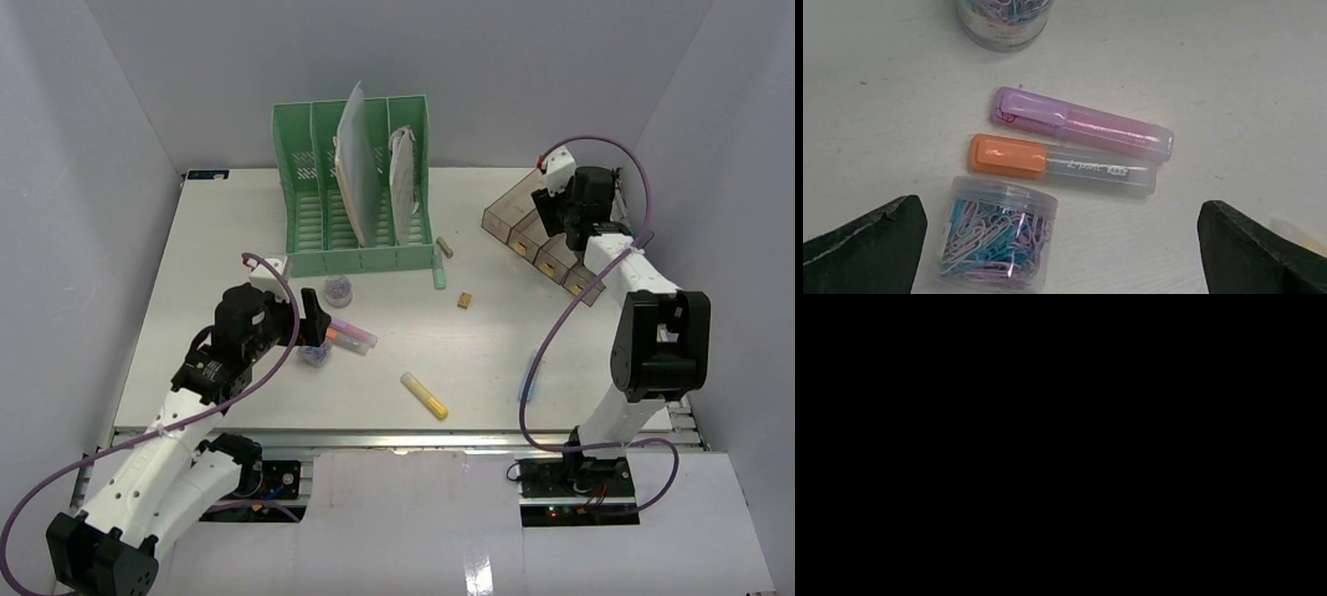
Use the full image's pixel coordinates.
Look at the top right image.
Prompt: Is 0.3 metres more than the distance from the fingertips to the pink highlighter at (1083,125)? Answer yes or no.
Response: yes

Prompt: Along the approach axis only, how far from the fingertips to the orange-capped marker at (1063,166) (meters)? Number only.
Response: 0.108

